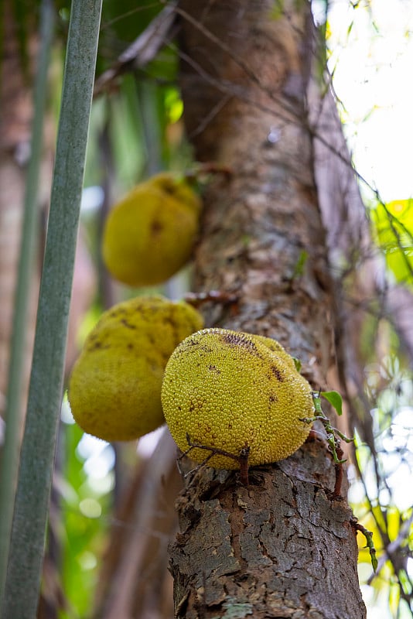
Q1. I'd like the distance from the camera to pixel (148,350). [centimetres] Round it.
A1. Around 172 cm.

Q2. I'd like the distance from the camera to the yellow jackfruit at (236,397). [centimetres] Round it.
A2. Around 138 cm.

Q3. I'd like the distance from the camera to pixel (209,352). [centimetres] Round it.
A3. Around 141 cm.

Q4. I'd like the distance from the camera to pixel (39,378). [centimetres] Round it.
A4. Around 138 cm.

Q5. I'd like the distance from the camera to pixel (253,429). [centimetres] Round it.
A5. Around 137 cm.

